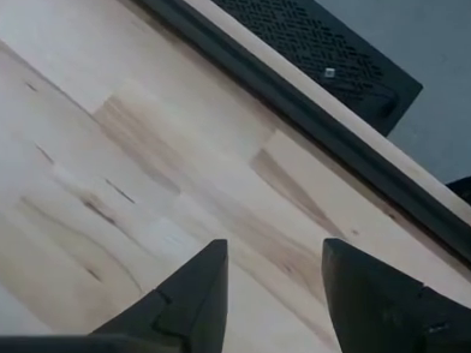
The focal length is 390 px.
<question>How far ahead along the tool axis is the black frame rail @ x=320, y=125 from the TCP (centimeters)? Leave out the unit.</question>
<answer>20.9</answer>
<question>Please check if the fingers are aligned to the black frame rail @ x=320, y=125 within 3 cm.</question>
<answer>no</answer>
